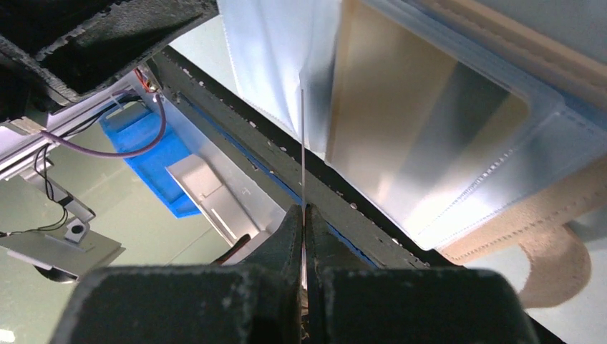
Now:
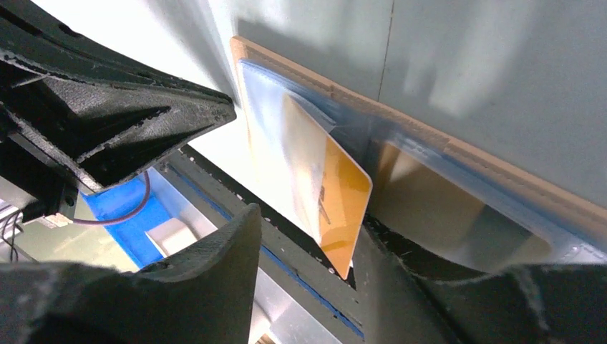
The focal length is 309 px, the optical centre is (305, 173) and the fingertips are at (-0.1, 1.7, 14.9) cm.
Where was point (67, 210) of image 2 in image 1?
[38, 115]
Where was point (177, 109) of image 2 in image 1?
out of view
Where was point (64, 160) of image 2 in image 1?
[18, 56]
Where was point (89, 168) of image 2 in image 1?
[55, 70]
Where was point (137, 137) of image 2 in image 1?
[110, 33]
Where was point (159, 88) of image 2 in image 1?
out of view
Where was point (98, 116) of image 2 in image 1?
[55, 1]
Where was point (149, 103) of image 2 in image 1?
out of view
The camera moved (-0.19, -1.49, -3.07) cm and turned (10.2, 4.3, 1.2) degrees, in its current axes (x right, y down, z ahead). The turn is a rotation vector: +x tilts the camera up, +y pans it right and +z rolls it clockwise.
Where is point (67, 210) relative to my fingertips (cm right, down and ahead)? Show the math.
In image 1: (38, 115)
Lens distortion: small
Without the rotation = (38, 115) rotated by (-10.2, -4.3, -1.2) degrees = (-1, 175)
Disparity in x = -1 - 67 = -68 px
Pixels from centre = -1 - 305 = -306 px
Depth = (focal length × move right - pixels from centre × move ahead) / disparity = (309 × (-0.19) - (-306) × (-3.07)) / (-68) = (-58.71 - 939.42) / (-68) = -998.13 / (-68) = 14.7 cm
Right of the camera ≈ -11.5 cm
Down from the camera ≈ 1.8 cm
From the fingertips = (right, down, depth) - fingertips = (-11.5, 1.8, 14.7) - (-0.1, 1.7, 14.9) = (-11.4, 0.1, -0.2) cm
Between the fingers? no
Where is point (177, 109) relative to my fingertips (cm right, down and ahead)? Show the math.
In image 1: out of view, so can't triangulate
Estimated depth ≈ 15.7 cm
Right of the camera = (x - centre x) × depth / focal length = (177 - 305) × 15.7 / 309 = -6.5 cm
Down from the camera = (y - centre y) × depth / focal length = (109 - 173) × 15.7 / 309 = -3.3 cm
From the fingertips = (right, down, depth) - fingertips = (-6.5, -3.3, 15.7) - (-0.1, 1.7, 14.9) = (-6.4, -5.0, 0.8) cm
Between the fingers? no
